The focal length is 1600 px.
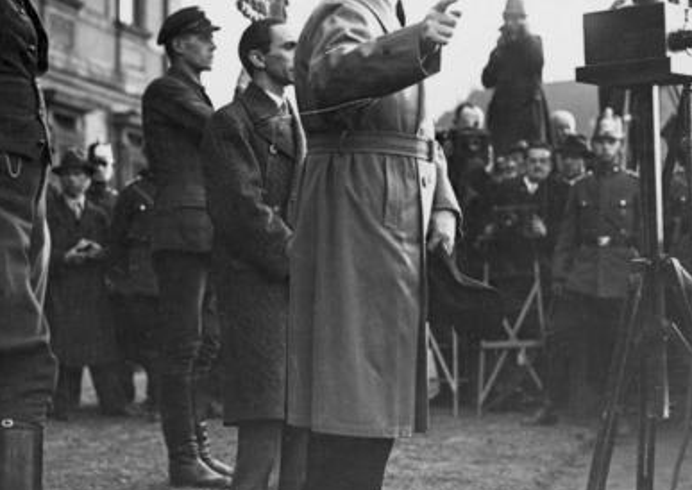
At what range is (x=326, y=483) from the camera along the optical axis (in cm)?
474

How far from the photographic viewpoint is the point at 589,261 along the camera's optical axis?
10463 millimetres

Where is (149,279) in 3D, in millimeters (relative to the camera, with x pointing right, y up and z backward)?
(-1335, -237, -10849)

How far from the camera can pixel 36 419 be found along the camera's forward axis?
403 cm

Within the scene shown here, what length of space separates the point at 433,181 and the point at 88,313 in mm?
6486

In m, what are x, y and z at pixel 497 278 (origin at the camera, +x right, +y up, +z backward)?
(1.09, -0.23, -11.56)

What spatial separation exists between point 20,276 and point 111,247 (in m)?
6.91

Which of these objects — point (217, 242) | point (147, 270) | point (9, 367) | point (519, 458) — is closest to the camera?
point (9, 367)

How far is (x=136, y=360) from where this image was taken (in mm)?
11285

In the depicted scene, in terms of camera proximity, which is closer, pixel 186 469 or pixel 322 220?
pixel 322 220

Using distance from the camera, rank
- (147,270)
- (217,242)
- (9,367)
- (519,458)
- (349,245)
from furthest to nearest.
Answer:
(147,270) → (519,458) → (217,242) → (349,245) → (9,367)

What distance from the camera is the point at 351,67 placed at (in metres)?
4.43

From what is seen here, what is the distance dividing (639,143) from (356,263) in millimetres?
898

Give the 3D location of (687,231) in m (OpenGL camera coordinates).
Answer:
(2.08, 0.08, -9.85)

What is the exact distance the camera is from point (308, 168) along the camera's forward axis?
193 inches

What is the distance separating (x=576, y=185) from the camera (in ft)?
35.1

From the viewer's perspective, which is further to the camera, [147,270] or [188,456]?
[147,270]

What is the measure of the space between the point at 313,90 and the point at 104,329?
21.8 feet

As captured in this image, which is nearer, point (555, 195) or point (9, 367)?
point (9, 367)

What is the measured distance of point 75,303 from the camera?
1107 centimetres

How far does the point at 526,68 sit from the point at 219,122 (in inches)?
305

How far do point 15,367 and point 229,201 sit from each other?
2.05m

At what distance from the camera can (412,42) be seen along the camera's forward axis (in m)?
4.30
